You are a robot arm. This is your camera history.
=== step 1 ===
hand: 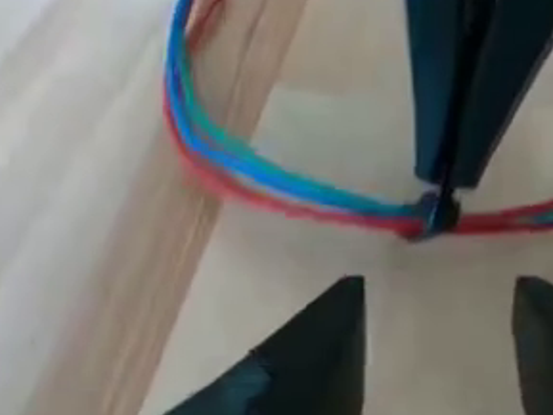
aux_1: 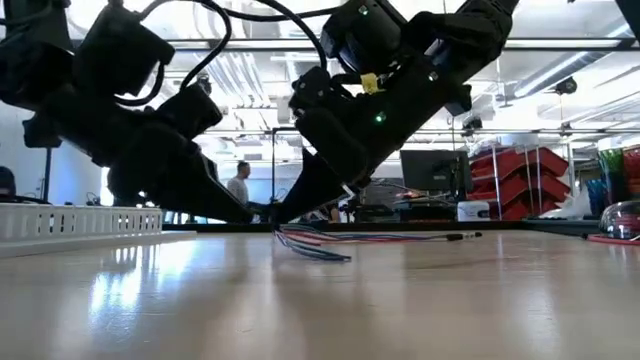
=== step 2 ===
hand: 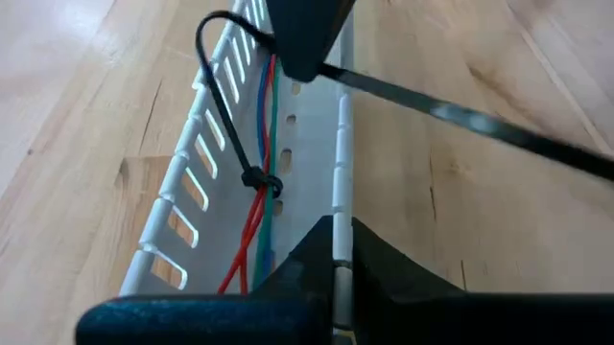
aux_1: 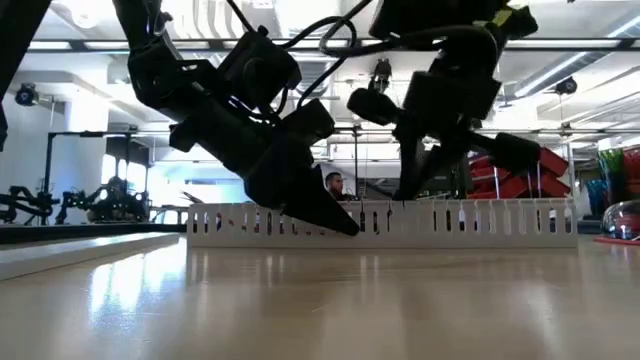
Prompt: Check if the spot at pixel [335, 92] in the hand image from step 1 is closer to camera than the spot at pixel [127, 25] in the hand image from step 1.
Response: Yes

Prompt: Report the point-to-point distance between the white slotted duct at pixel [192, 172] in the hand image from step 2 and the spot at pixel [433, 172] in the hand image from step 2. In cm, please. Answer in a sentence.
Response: It comes to 10.3 cm.

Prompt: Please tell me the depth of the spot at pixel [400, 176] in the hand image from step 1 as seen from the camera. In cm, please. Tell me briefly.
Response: Looks like 16.3 cm.

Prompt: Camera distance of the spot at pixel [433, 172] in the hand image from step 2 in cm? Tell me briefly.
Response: Somewhere near 14.1 cm.

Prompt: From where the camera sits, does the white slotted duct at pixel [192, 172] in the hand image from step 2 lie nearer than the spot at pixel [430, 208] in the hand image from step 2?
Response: Yes

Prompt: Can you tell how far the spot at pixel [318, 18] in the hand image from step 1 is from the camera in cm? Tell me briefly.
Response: 21.0 cm.

